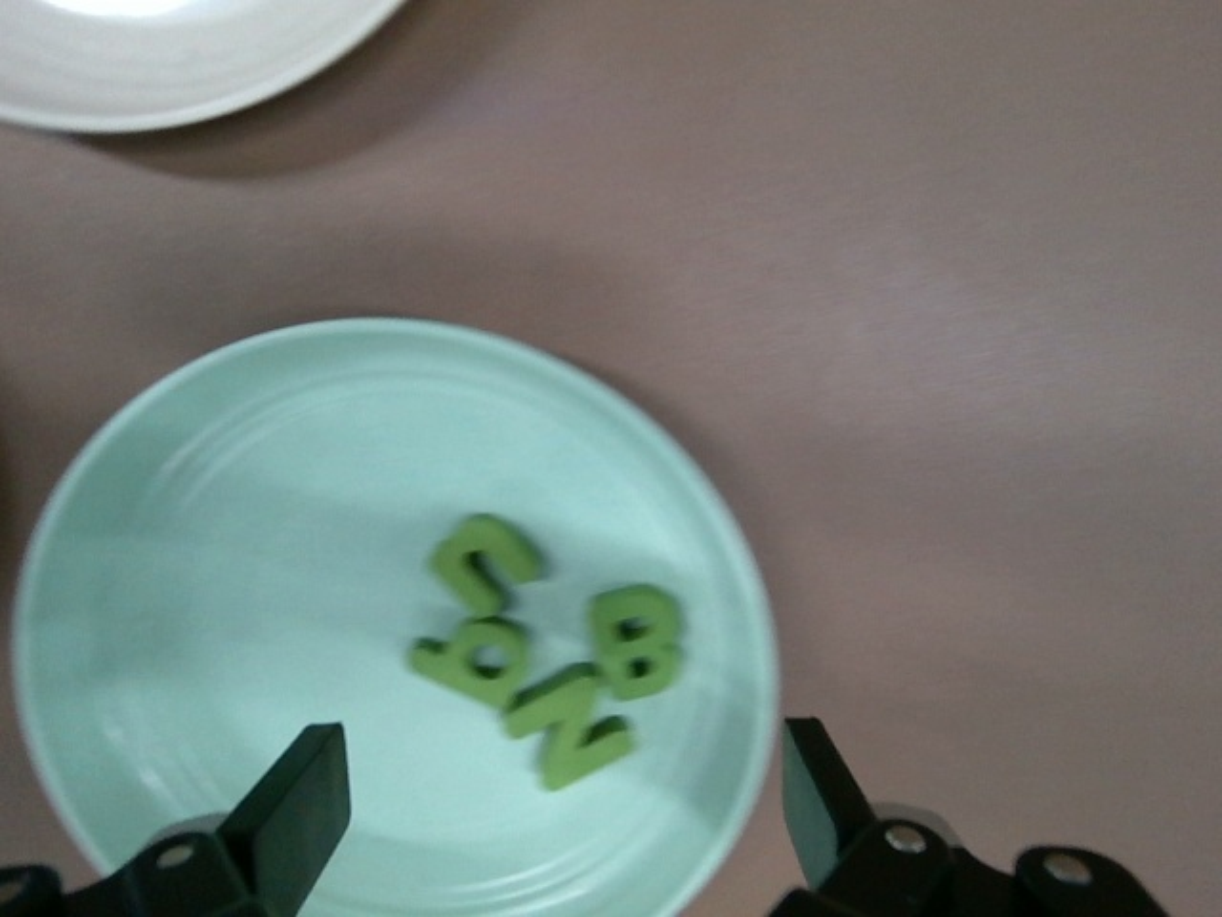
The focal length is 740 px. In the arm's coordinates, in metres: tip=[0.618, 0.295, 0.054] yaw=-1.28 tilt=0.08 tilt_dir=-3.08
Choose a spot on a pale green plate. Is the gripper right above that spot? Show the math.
Pale green plate: pixel (210, 554)
Where the gripper would land: (579, 631)
Gap right in the image ~ -0.105 m
Gap up in the image ~ 0.024 m
Image right, in the arm's axes = (cos(yaw), sin(yaw)) = (cos(-1.28), sin(-1.28)) = (0.287, -0.958)
Image up, in the arm's axes = (-sin(yaw), cos(yaw)) = (0.958, 0.287)
Move = gap right * image right + gap up * image up = -0.105 * (0.287, -0.958) + 0.024 * (0.958, 0.287) = (-0.007, 0.107) m
New position = tip + move = (0.618, 0.295) + (-0.007, 0.107) = (0.611, 0.402) m
Distance to move = sqrt((-0.007)**2 + 0.107**2) = 0.107 m
Lined up (within 0.02 m)? 0.107 >= 0.02, so no
